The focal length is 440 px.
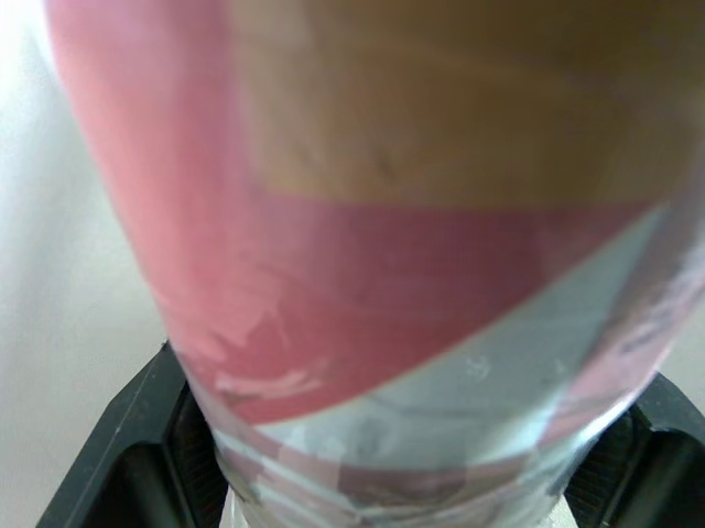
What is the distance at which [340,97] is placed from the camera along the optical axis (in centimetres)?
10.3

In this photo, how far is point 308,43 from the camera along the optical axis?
10.2 centimetres

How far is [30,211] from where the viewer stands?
0.119 meters

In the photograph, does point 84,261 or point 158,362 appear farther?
point 84,261

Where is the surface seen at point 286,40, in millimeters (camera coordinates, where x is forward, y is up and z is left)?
(104, 54, 16)

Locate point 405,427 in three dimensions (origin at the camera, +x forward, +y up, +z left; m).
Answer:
(0.068, -0.026, -0.008)

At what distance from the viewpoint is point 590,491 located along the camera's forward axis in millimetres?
68

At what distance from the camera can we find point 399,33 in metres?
0.098

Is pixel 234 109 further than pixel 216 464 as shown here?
Yes

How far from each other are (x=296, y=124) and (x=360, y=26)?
1.05 inches

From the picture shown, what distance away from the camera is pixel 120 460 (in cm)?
5.6

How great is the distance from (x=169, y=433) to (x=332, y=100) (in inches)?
3.12

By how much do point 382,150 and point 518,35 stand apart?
0.043 meters

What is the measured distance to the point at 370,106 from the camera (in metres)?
0.103

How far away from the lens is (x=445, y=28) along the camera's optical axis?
0.322 ft

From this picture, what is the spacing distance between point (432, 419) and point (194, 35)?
106mm

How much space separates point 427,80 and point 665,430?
8.4cm

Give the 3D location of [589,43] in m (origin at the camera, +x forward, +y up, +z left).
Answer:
(0.104, 0.054, -0.058)

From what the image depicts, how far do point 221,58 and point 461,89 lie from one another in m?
0.060

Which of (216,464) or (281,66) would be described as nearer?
(216,464)

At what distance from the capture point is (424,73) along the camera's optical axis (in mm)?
102
